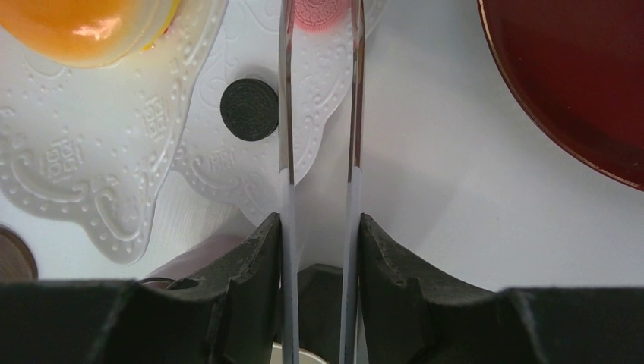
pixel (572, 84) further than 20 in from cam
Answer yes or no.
no
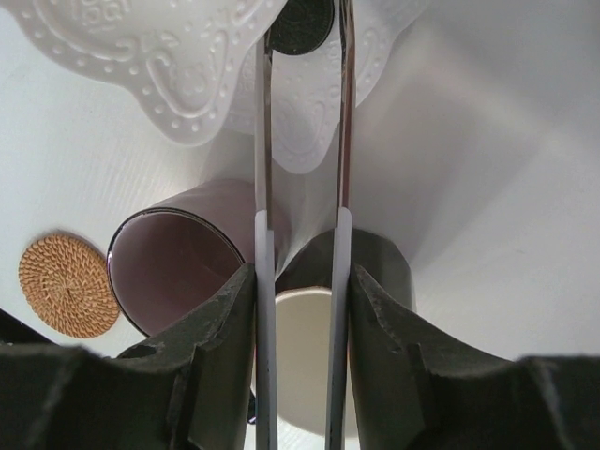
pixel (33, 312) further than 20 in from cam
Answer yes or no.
no
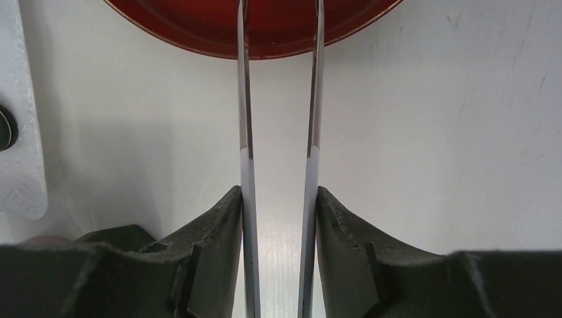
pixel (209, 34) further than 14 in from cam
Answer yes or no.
no
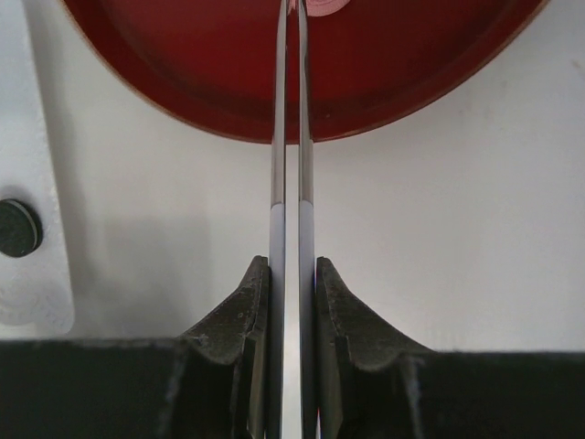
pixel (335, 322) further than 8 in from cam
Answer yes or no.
no
